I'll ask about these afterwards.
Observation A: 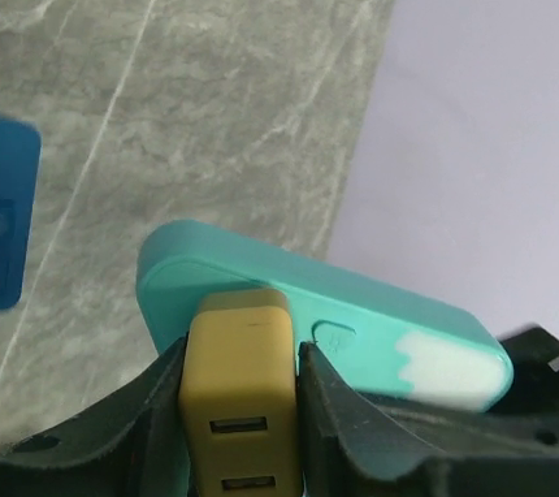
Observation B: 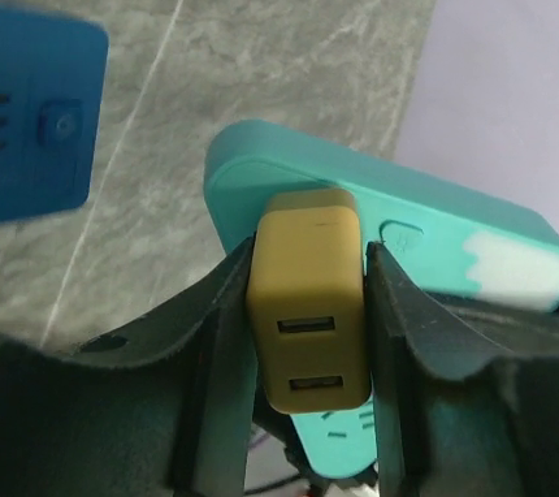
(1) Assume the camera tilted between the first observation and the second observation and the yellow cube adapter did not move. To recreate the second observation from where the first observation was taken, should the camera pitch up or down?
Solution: down
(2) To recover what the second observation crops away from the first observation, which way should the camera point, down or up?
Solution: up
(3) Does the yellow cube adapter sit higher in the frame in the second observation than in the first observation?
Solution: yes
